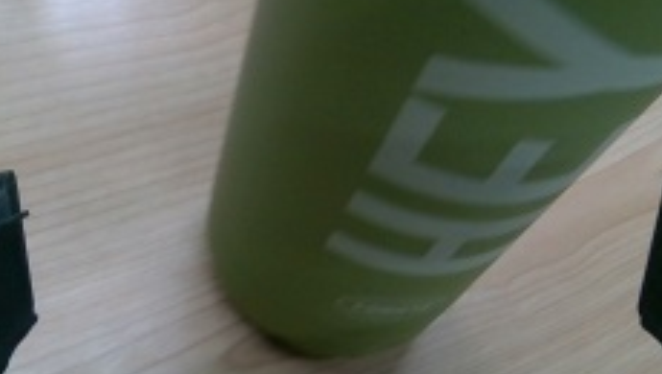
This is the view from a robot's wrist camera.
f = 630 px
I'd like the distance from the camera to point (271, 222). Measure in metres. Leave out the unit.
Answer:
0.133
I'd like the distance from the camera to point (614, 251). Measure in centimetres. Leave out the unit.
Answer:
22.1
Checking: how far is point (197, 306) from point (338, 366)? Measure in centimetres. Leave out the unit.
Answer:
4.1
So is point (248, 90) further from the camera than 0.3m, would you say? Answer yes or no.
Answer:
no
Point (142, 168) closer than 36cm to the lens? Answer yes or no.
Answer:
yes
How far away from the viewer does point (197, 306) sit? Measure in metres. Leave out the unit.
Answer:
0.167
